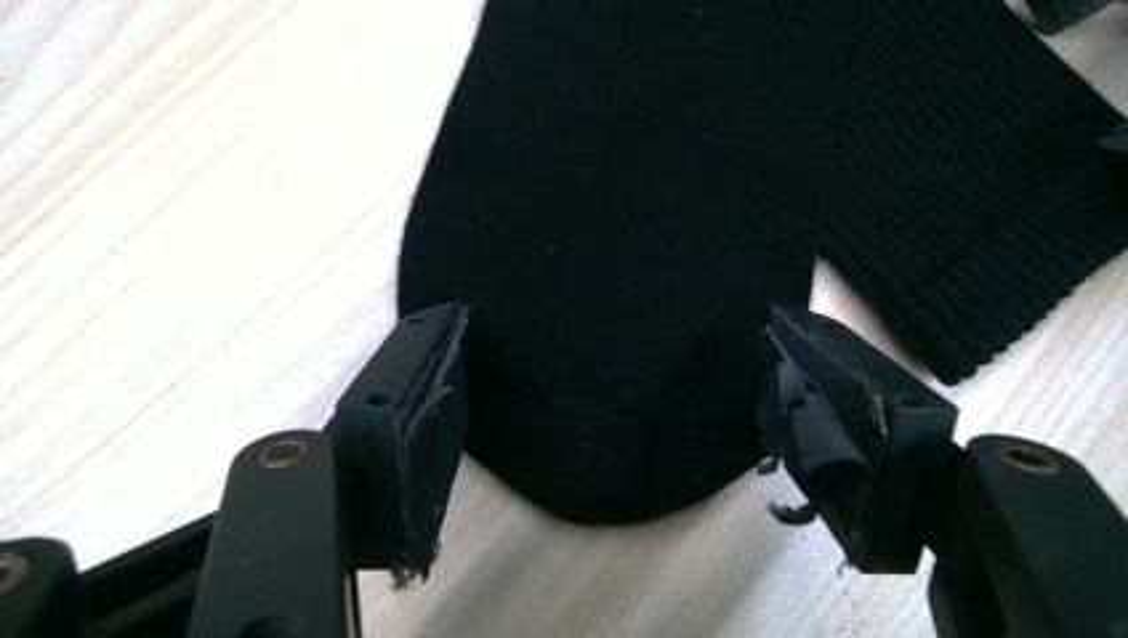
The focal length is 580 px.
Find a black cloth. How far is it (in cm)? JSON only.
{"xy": [671, 131], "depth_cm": 12.8}
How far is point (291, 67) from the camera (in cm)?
13.4
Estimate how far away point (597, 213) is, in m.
0.12
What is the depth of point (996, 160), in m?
0.13
